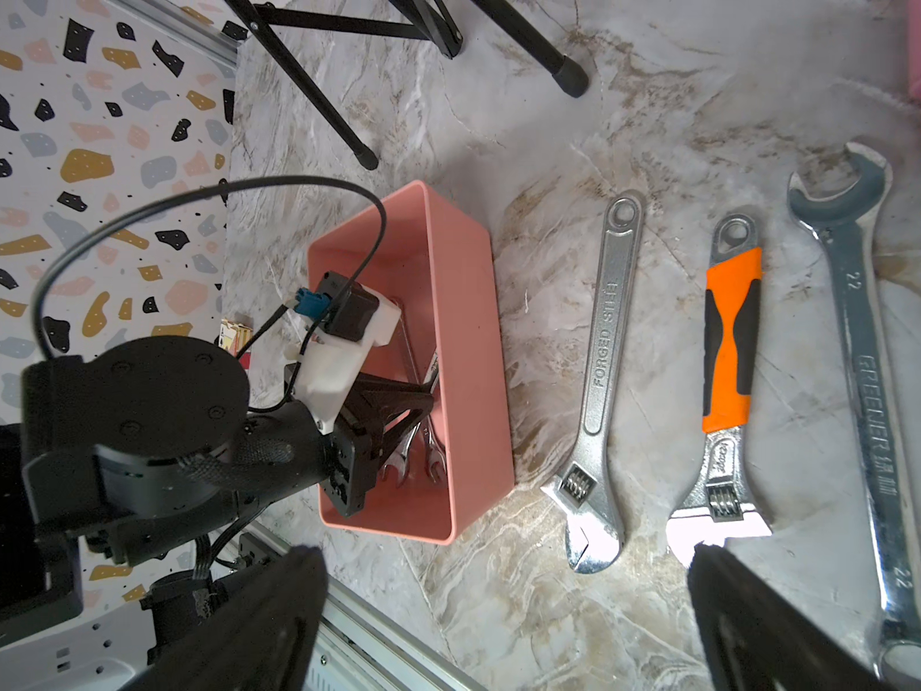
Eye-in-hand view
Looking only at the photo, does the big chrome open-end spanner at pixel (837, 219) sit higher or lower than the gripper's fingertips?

higher

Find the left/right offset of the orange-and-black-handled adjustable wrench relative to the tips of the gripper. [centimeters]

right: 12.0

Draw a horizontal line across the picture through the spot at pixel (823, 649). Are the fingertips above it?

yes

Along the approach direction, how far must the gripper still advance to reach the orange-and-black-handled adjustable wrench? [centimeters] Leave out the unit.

10.1

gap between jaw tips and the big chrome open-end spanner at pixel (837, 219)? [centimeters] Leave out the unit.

23.6

